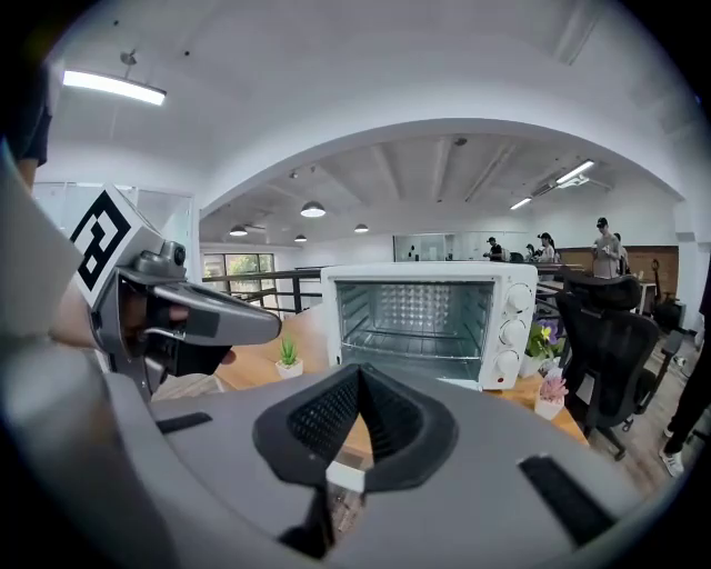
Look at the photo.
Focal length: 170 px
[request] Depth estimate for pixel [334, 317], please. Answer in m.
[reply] 0.371m
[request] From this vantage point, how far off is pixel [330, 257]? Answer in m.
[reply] 6.580m
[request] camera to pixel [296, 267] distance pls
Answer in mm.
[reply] 7001mm
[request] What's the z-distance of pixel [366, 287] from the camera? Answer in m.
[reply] 0.539m
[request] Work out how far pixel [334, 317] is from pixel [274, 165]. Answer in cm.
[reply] 187.7cm
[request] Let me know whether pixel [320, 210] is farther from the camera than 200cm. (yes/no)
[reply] yes
